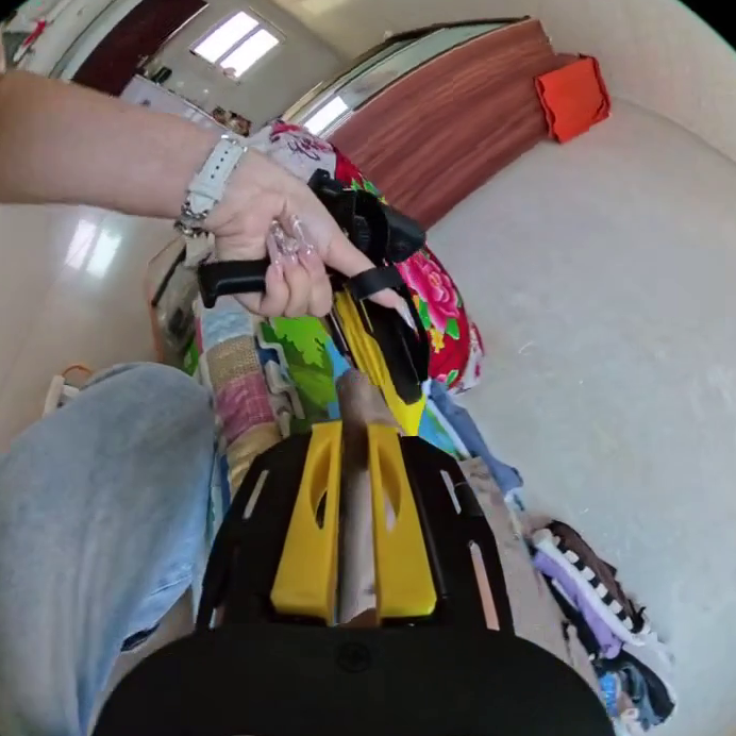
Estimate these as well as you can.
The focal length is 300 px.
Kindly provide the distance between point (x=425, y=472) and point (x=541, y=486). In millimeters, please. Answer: 1184
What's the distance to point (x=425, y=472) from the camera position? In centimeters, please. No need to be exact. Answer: 9
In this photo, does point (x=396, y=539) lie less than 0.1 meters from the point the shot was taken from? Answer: Yes.
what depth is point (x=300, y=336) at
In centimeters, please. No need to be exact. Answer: 43
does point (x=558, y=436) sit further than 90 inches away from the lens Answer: No.
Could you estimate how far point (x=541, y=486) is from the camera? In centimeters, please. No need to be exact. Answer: 98
